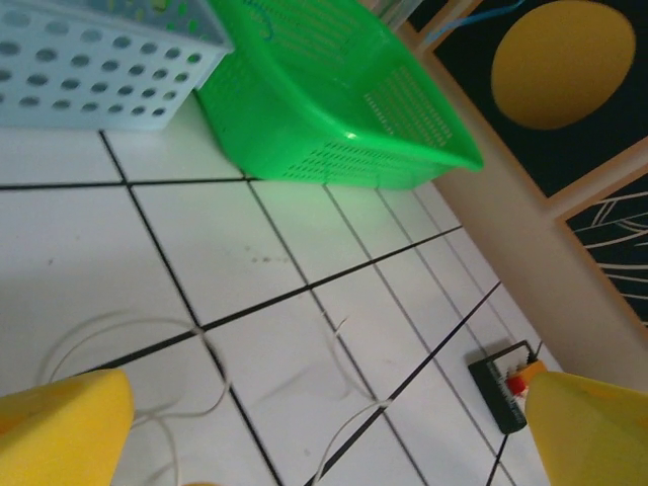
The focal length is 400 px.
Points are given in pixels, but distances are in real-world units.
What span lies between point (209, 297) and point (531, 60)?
60.7 centimetres

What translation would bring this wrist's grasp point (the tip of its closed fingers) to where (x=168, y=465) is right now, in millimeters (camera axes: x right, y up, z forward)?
(-68, -62, 80)

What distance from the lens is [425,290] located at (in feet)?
1.382

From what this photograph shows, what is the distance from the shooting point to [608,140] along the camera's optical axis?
1.824 feet

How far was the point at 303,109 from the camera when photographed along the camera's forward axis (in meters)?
0.239

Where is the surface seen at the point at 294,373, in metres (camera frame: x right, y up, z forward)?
(-0.017, -0.079, 0.247)

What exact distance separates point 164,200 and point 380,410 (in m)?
0.202

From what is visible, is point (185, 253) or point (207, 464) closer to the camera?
point (207, 464)

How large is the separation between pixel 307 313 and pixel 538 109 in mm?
526

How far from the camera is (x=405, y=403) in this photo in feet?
0.985

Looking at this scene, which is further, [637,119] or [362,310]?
[637,119]

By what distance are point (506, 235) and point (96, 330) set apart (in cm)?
61.4

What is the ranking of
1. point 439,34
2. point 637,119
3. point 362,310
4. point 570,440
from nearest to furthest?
point 570,440 < point 362,310 < point 637,119 < point 439,34

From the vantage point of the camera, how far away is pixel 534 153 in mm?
610

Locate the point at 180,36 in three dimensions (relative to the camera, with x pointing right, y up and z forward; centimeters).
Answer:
(-7.5, 11.1, 21.2)

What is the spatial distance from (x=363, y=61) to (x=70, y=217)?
0.475 m

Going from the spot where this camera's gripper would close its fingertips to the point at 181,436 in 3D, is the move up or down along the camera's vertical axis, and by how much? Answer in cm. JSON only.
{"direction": "down", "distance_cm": 5.4}

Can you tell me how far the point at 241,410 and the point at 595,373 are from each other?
0.607 metres

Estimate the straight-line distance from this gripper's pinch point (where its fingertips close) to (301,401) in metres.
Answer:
0.157

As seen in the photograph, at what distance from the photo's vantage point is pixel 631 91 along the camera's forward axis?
1.754 ft

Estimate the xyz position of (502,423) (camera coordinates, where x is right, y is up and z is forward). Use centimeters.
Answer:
(16.7, -16.5, 36.6)

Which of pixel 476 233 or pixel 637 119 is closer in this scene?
pixel 637 119

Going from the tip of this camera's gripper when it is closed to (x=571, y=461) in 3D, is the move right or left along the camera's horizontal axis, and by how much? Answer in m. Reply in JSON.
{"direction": "right", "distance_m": 0.048}

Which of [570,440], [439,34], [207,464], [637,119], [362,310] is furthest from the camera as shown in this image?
[439,34]

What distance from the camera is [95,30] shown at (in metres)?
0.182

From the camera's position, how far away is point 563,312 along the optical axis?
2.007 ft

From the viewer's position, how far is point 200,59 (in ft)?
0.771
